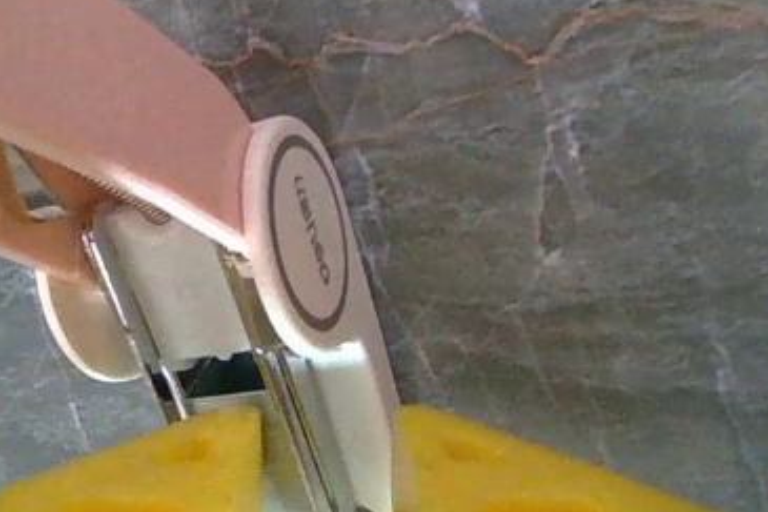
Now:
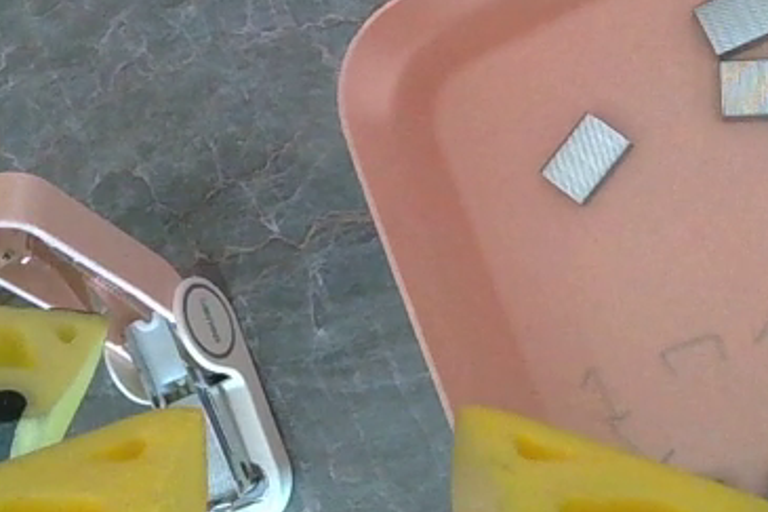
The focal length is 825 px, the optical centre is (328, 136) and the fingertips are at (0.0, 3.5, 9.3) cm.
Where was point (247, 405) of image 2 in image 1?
[363, 406]
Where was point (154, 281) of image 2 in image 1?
[191, 135]
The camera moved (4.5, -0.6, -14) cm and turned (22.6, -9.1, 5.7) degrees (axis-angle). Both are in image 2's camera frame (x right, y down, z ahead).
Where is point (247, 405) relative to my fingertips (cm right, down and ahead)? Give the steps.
Match in image 1: (363, 406)
Lens distortion: small
Corrected for the turn = (363, 406) rotated by (-22.6, 9.1, -5.7) degrees = (579, 846)
Parallax in y = 846 - 405 = 441 px
Pixels from centre = 846 - 136 = 710 px
Depth = (focal length * move down - pixels from centre * move ahead) / parallax = (825 * (-0.6) - 710 * (-14)) / 441 = (-495 - (-9940)) / 441 = 9445 / 441 = 21.4 cm
Right of the camera = (x - centre x) * depth / focal length = (247 - 328) * 21.4 / 825 = -2.1 cm
Down from the camera = (y - centre y) * depth / focal length = (405 - 136) * 21.4 / 825 = 7.0 cm
Offset = (right, down, depth) - fingertips = (-2.1, 7.0, 21.4) - (0.0, 3.5, 9.3) = (-2.1, 3.5, 12.1) cm
Would closing now pinch that exact spot? no
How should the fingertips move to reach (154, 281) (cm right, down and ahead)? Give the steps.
Match in image 1: (191, 135)
Lens distortion: small
Corrected for the turn = (191, 135) rotated by (-22.6, 9.1, -5.7) degrees = (337, 484)
Parallax in y = 484 - 281 = 203 px
Pixels from centre = 484 - 136 = 348 px
Depth = (focal length * move down - pixels from centre * move ahead) / parallax = (825 * (-0.6) - 348 * (-14)) / 203 = (-495 - (-4872)) / 203 = 4377 / 203 = 21.6 cm
Right of the camera = (x - centre x) * depth / focal length = (154 - 328) * 21.6 / 825 = -4.6 cm
Down from the camera = (y - centre y) * depth / focal length = (281 - 136) * 21.6 / 825 = 3.8 cm
Offset = (right, down, depth) - fingertips = (-4.6, 3.8, 21.6) - (0.0, 3.5, 9.3) = (-4.6, 0.3, 12.3) cm
Would closing now pinch that exact spot? no
